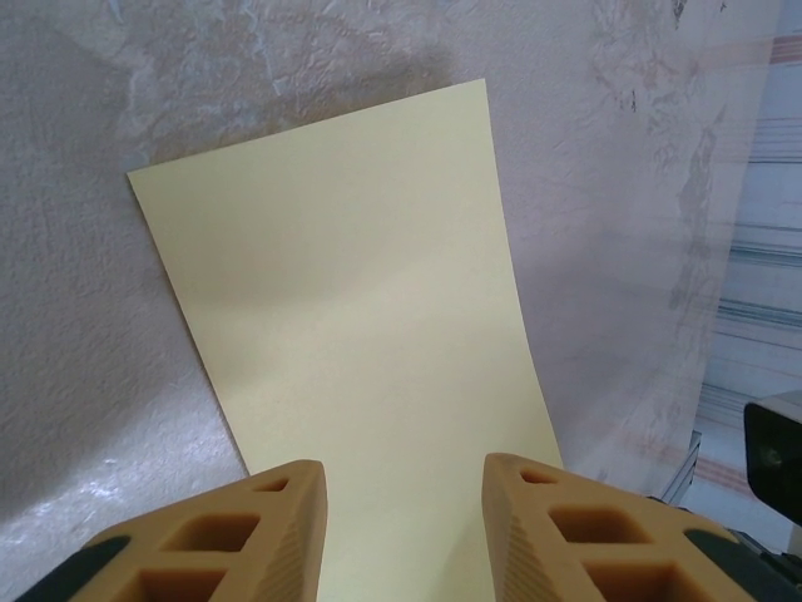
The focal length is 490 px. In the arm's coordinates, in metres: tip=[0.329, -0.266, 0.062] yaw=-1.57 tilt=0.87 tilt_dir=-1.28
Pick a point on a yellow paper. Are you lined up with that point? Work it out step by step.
Yellow paper: pixel (335, 253)
Going straight down, the gripper lands at: (266, 405)
Offset right in the image ≈ 0.022 m
Offset up in the image ≈ 0.036 m
Image right, in the arm's axes = (cos(yaw), sin(yaw)) = (cos(-1.57), sin(-1.57)) = (0.001, -1.000)
Image up, in the arm's axes = (-sin(yaw), cos(yaw)) = (1.000, 0.001)
Move = offset right × image right + offset up × image up = 0.022 × (0.001, -1.000) + 0.036 × (1.000, 0.001) = (0.036, -0.022) m
Target = tip + move = (0.329, -0.266) + (0.036, -0.022) = (0.365, -0.288) m
Distance to move = √(0.036² + (-0.022)²) = 0.042 m
Lined up (within 0.02 m)? 0.042 ≥ 0.02, so no
